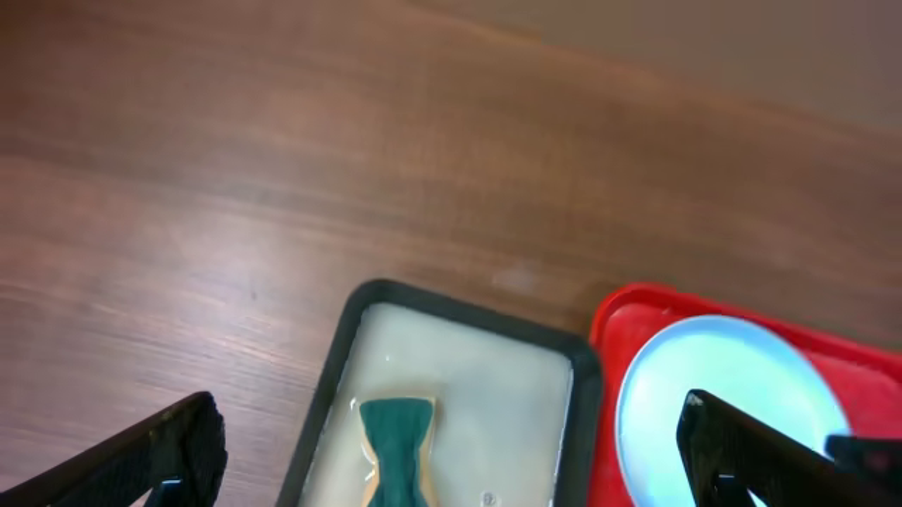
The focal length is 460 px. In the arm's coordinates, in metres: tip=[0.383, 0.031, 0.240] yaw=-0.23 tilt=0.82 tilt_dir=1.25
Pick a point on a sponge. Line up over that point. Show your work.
Sponge: pixel (395, 444)
Spot straight below the gripper: (417, 422)
Error right in the image ~ -0.013 m
Error up in the image ~ -0.013 m
Image right, in the arm's axes = (cos(yaw), sin(yaw)) = (cos(-0.23), sin(-0.23)) = (0.974, -0.228)
Image up, in the arm's axes = (-sin(yaw), cos(yaw)) = (0.228, 0.974)
Move = error right * image right + error up * image up = -0.013 * (0.974, -0.228) + (-0.013) * (0.228, 0.974) = (-0.016, -0.010) m
New position = tip + move = (0.383, 0.031) + (-0.016, -0.010) = (0.367, 0.021) m
Length of the move = sqrt((-0.016)**2 + (-0.010)**2) = 0.019 m
Lined up to begin with (within 0.02 m)? 0.019 < 0.02, so yes
